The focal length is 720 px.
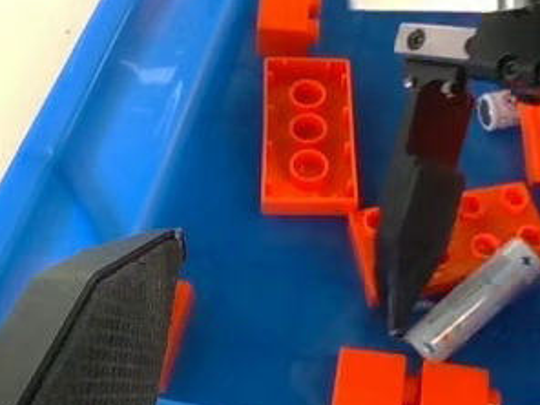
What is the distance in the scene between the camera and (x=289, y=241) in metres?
0.22

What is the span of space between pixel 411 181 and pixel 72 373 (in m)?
0.13

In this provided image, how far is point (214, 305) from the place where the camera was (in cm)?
21.4

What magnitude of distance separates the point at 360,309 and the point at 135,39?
10.1cm

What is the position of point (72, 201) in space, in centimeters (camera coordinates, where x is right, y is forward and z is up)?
(-4.9, 18.6, 0.0)

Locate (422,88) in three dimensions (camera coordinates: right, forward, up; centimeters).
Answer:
(4.0, 18.5, 3.0)

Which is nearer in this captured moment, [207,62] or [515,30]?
[515,30]

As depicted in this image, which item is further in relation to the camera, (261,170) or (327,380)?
(261,170)

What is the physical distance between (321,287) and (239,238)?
0.03 m

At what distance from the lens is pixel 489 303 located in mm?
197

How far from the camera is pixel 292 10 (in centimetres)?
25.7

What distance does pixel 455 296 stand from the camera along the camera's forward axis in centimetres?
20.0

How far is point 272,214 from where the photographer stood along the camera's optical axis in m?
0.23

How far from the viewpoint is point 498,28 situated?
16.3 cm

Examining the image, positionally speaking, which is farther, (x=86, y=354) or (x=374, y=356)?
(x=374, y=356)

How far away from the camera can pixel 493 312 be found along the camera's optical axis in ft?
0.65

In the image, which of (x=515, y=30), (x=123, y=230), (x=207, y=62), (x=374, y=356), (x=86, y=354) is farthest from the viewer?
(x=207, y=62)

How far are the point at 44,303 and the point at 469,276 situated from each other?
0.15 metres

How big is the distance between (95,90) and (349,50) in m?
0.11

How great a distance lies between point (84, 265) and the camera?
0.08 m

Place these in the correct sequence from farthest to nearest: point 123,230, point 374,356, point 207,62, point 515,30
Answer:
point 207,62
point 123,230
point 374,356
point 515,30

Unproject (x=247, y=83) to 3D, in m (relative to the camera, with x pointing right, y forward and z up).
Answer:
(-0.008, 0.259, 0.042)

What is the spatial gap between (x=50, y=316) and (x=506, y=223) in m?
0.17
